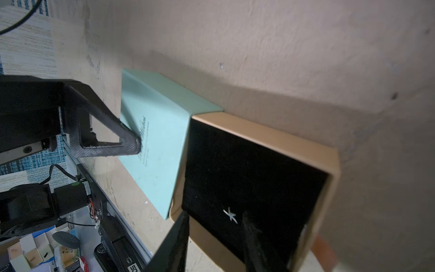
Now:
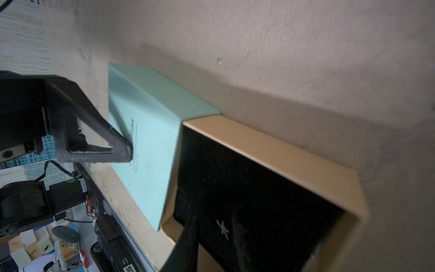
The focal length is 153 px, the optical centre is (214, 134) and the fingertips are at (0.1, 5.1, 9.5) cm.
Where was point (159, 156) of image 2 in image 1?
[169, 148]
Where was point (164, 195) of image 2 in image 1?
[174, 184]
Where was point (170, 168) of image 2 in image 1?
[179, 158]
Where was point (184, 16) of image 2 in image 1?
[190, 28]
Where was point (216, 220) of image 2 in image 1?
[222, 206]
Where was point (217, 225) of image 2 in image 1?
[223, 211]
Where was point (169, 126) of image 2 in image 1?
[180, 119]
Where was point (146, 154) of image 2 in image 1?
[156, 148]
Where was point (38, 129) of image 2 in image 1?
[54, 127]
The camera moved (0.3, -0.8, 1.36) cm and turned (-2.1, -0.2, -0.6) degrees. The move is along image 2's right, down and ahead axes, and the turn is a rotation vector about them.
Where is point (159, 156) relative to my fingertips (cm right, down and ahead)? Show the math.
In image 1: (169, 148)
Lens distortion: small
Without the rotation = (169, 148) rotated by (2.1, 0.2, 0.6) degrees = (170, 142)
Parallax in y = 142 - 156 = -14 px
Pixels from centre = 142 - 134 = 8 px
Depth = (focal length · move down - pixels from centre · move ahead) / parallax = (153 · (-0.8) - 8 · 1.36) / (-14) = (-122.4 - 10.88) / (-14) = -133.28 / (-14) = 9.5 cm
Right of the camera ≈ -3.5 cm
Down from the camera ≈ 1.2 cm
From the fingertips = (right, down, depth) - fingertips = (-3.5, 1.2, 9.5) - (0.1, 5.1, 9.5) = (-3.6, -3.9, 0.0) cm
Between the fingers? no
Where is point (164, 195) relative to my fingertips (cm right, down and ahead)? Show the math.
In image 1: (174, 184)
Lens distortion: small
Without the rotation = (174, 184) rotated by (2.1, 0.2, 0.6) degrees = (175, 177)
Parallax in y = 177 - 195 = -18 px
Pixels from centre = 177 - 134 = 43 px
Depth = (focal length · move down - pixels from centre · move ahead) / parallax = (153 · (-0.8) - 43 · 1.36) / (-18) = (-122.4 - 58.48) / (-18) = -180.88 / (-18) = 10.0 cm
Right of the camera ≈ -3.3 cm
Down from the camera ≈ 3.7 cm
From the fingertips = (right, down, depth) - fingertips = (-3.3, 3.7, 10.0) - (0.1, 5.1, 9.5) = (-3.4, -1.4, 0.5) cm
Between the fingers? maybe
